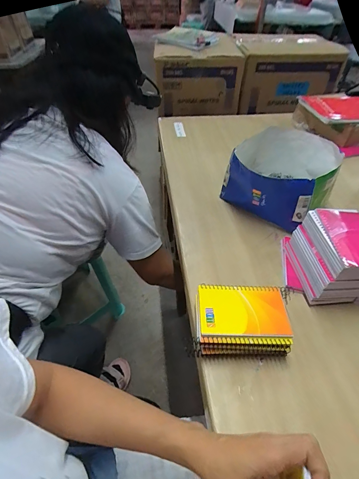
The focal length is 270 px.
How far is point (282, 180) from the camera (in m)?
0.58
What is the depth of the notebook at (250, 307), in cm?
41.2
